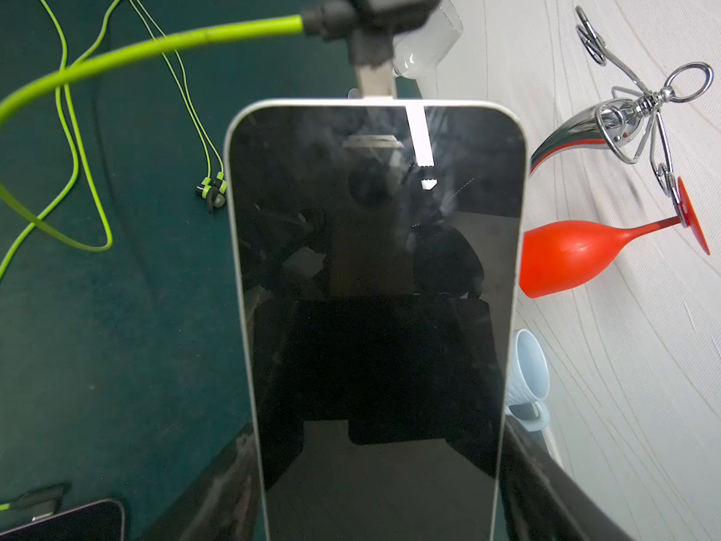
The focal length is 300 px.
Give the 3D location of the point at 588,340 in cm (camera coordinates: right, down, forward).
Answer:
(37.8, 10.8, 48.6)

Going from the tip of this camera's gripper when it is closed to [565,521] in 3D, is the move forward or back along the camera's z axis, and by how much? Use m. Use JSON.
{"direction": "back", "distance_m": 0.035}

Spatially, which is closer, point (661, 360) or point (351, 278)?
point (351, 278)

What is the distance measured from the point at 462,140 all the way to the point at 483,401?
64mm

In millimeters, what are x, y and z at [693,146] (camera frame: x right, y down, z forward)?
(471, -163, 403)

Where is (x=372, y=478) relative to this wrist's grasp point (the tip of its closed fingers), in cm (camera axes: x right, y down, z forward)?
(-0.1, 0.6, -0.9)

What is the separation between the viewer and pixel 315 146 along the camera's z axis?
0.072 metres

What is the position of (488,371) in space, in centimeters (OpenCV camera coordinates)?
(3.5, 2.5, 8.0)

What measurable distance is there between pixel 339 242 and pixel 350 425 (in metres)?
0.047

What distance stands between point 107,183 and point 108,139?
4.0 cm

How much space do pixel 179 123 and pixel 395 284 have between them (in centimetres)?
33.1

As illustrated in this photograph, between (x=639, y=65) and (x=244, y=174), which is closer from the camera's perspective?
(x=244, y=174)

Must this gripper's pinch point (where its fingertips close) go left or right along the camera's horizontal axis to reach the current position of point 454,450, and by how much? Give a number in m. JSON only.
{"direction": "right", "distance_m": 0.022}

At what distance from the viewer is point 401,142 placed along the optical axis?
7.2 cm

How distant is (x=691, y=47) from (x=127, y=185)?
0.707 m

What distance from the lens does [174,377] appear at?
24.2 cm

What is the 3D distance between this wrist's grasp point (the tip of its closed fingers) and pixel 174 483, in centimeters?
20.8

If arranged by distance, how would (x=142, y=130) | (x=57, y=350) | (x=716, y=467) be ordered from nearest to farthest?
(x=57, y=350)
(x=142, y=130)
(x=716, y=467)

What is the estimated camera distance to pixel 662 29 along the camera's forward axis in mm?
417

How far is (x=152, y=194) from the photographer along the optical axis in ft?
0.895

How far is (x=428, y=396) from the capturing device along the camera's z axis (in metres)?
0.082

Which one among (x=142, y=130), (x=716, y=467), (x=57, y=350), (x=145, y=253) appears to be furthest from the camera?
(x=716, y=467)

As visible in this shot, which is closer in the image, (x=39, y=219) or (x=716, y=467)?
(x=39, y=219)

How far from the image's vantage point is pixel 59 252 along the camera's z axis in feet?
0.729

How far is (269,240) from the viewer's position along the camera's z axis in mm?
76

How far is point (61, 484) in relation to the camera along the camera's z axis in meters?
0.191

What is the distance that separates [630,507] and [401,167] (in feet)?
2.215
